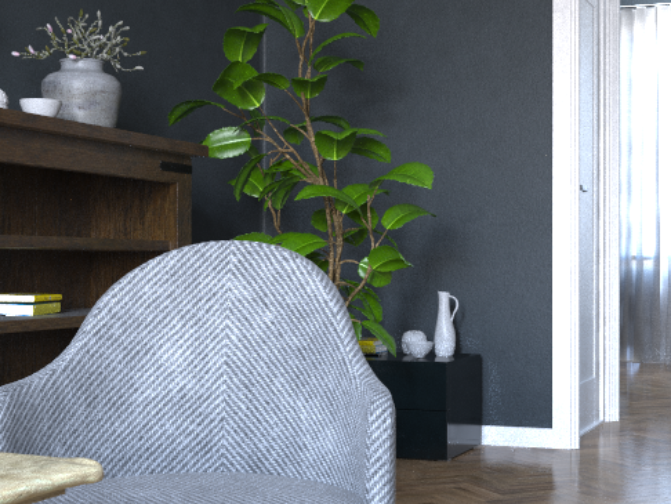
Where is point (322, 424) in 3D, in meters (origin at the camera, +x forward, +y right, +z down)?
(2.06, -0.02, 0.29)

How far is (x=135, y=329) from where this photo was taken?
2.15m

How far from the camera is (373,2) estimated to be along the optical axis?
5413mm

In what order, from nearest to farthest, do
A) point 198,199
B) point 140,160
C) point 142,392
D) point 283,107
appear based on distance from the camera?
1. point 142,392
2. point 140,160
3. point 198,199
4. point 283,107

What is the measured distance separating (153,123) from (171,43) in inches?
14.0

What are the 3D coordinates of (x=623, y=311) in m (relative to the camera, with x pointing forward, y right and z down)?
(9.46, 2.26, 0.47)

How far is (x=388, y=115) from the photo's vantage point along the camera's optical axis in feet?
17.7

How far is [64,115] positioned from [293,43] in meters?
1.93

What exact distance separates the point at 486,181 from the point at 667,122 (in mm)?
4613

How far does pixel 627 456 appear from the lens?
15.8 ft

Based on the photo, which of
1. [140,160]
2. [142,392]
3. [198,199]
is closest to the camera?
[142,392]

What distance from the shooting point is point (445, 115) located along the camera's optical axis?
528 centimetres

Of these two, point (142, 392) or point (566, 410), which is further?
point (566, 410)

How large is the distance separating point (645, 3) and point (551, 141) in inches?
198

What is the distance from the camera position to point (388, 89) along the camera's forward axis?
5382 millimetres

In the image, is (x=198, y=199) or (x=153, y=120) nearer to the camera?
(x=153, y=120)

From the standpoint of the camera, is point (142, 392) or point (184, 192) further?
point (184, 192)

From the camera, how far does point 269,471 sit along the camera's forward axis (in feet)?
6.98

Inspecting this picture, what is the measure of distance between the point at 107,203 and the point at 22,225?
1.25ft

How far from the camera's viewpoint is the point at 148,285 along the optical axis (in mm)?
2164

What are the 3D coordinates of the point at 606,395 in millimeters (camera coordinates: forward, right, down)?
(5883, 1322, 700)

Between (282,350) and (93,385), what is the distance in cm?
32

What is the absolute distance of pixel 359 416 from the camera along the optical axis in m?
1.94
